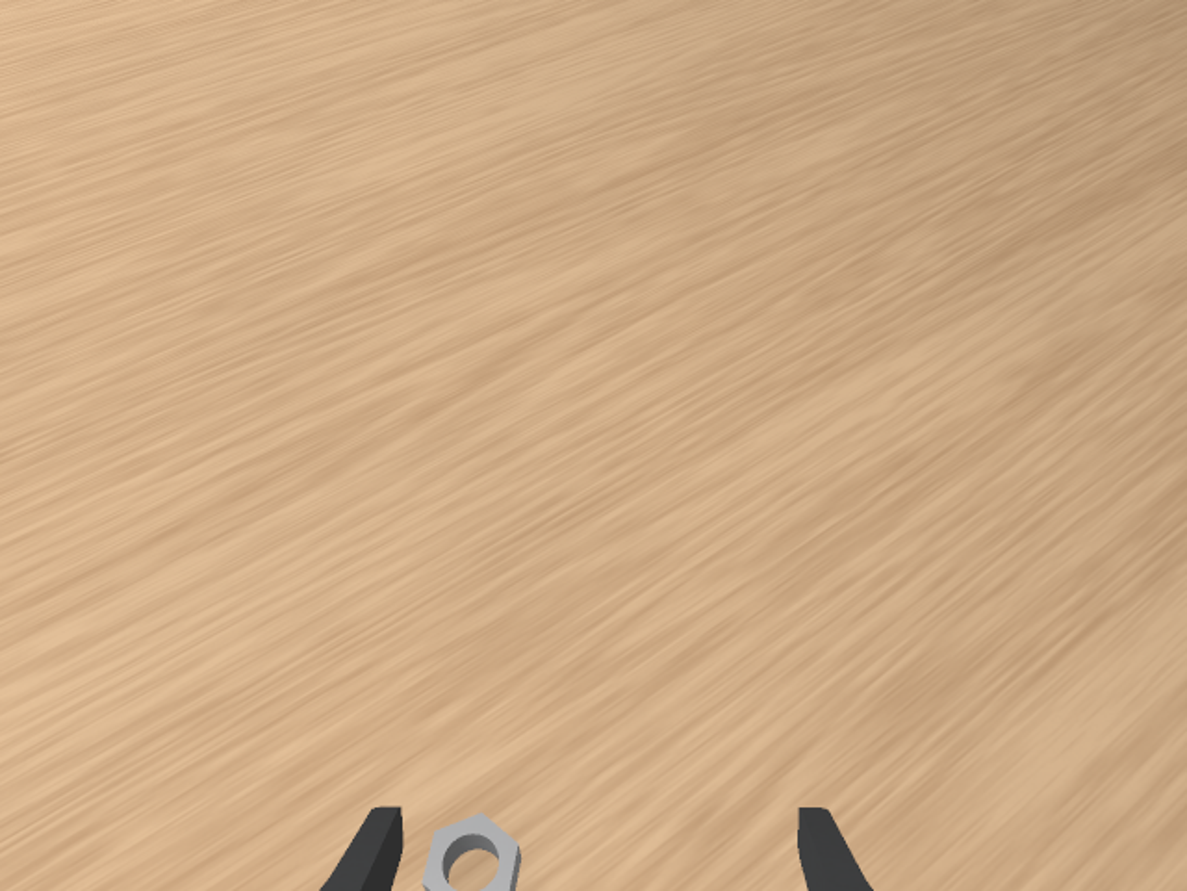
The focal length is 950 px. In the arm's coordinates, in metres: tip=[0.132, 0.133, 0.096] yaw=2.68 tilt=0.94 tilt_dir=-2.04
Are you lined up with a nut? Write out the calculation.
Nut: at (464, 841)
Spot straight below the gripper: below the image
Error right in the image ≈ -0.021 m
Error up in the image ≈ 0.013 m
Image right, in the arm's axes = (cos(yaw), sin(yaw)) = (cos(2.68), sin(2.68)) = (-0.895, 0.445)
Image up, in the arm's axes = (-sin(yaw), cos(yaw)) = (-0.445, -0.895)
Move = error right * image right + error up * image up = -0.021 * (-0.895, 0.445) + 0.013 * (-0.445, -0.895) = (0.013, -0.021) m
Target = tip + move = (0.132, 0.133) + (0.013, -0.021) = (0.145, 0.112) m
Length of the move = sqrt(0.013^2 + (-0.021)^2) = 0.025 m
Lined up (within 0.02 m)? 0.025 >= 0.02, so no
